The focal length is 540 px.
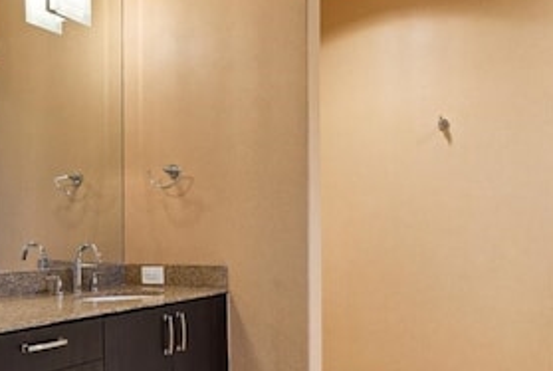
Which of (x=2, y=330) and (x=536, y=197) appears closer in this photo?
(x=2, y=330)

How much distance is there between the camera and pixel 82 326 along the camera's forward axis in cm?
169

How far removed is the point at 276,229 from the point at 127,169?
3.04 ft

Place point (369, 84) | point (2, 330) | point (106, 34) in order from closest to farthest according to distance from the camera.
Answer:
point (2, 330) < point (106, 34) < point (369, 84)

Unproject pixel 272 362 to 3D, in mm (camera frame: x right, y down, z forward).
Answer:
(-24, 782, 2319)

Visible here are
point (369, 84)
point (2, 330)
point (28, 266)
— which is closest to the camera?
point (2, 330)

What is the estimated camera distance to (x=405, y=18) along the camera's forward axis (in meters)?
3.47

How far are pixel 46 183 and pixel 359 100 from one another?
2002mm

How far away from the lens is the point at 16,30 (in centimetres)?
238

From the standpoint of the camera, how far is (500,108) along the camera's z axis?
320 centimetres

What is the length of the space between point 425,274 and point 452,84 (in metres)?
1.12

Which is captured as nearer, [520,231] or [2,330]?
[2,330]

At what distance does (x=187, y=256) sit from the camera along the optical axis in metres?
2.57

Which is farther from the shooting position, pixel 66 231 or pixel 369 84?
pixel 369 84

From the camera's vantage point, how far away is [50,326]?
61.8 inches

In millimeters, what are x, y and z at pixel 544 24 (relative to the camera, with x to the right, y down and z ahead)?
(1412, -836, 3156)

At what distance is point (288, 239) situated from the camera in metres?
2.33

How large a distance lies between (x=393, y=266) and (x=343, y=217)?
0.44m

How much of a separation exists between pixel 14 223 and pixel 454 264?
2.39 m

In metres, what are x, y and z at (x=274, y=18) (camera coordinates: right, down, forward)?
(-0.02, -0.71, 2.46)

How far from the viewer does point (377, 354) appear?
3346 mm

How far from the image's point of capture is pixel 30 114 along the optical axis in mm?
2423

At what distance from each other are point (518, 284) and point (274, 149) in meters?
1.66
